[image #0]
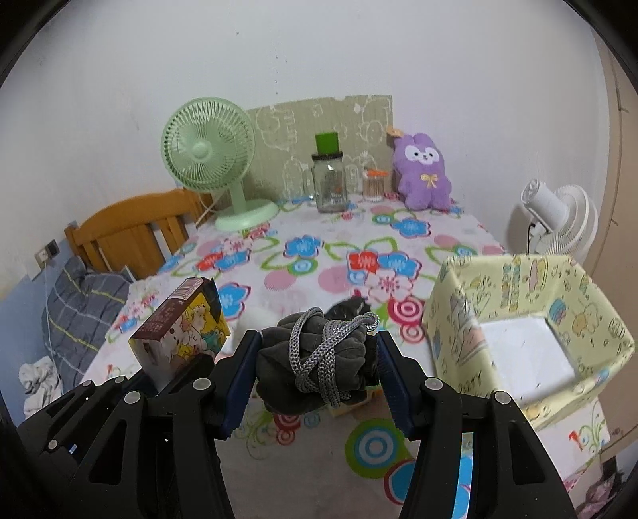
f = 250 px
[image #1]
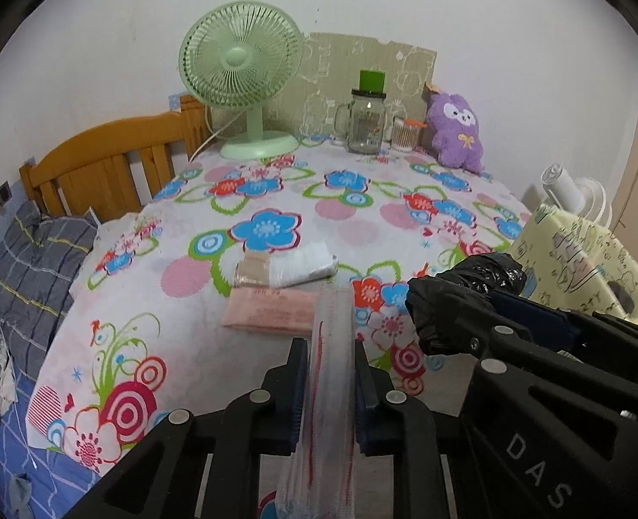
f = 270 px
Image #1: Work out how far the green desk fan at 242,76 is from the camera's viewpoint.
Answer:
35 centimeters
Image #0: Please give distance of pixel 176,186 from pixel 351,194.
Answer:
56 centimeters
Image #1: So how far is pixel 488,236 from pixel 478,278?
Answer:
24 centimeters
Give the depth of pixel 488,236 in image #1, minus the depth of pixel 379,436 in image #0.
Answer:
14 centimeters
